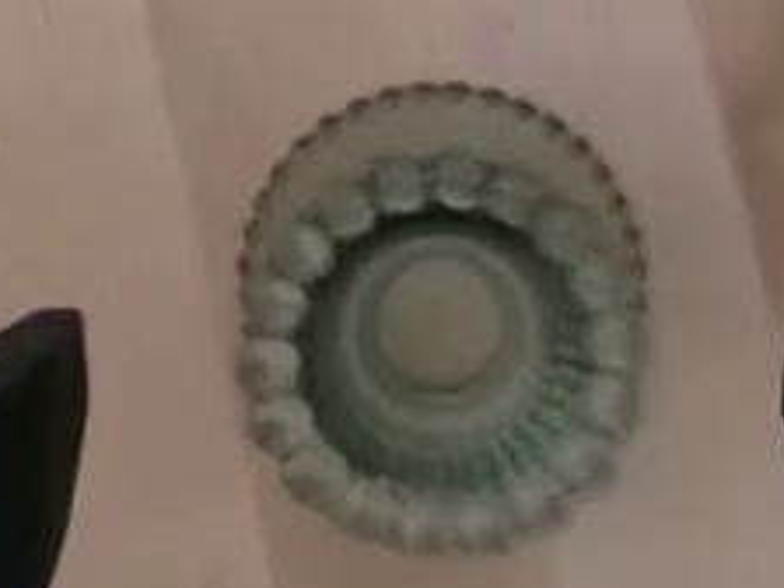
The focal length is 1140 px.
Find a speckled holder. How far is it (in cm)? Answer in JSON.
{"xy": [442, 278], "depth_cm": 19.0}
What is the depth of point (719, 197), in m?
0.194
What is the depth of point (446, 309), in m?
0.190
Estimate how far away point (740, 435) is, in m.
0.193
